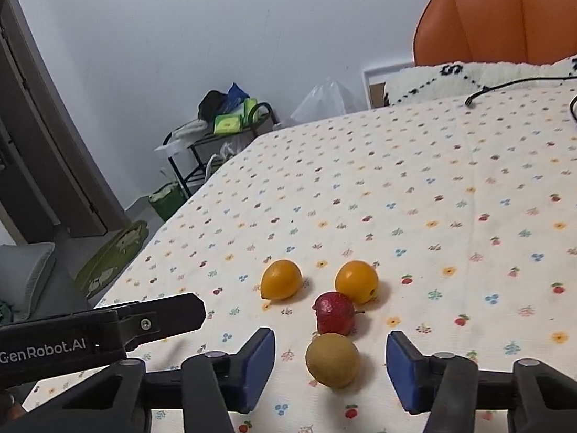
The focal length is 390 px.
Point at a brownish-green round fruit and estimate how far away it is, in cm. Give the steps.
Location: (331, 355)
Opposite edges: (308, 347), (358, 372)
Apparent size = √((358 - 308)² + (372 - 347)²) = 56 px
Real size ≈ 2.7 cm
Distance = focal length × real size / apparent size = 390 × 2.7 / 56 = 18.8 cm
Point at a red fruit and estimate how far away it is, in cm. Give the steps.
Location: (334, 308)
Opposite edges: (315, 312), (355, 314)
Apparent size = √((355 - 315)² + (314 - 312)²) = 40 px
Real size ≈ 2.1 cm
Distance = focal length × real size / apparent size = 390 × 2.1 / 40 = 20.5 cm
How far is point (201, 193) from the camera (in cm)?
46.0
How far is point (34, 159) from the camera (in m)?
2.370
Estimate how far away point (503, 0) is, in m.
0.663
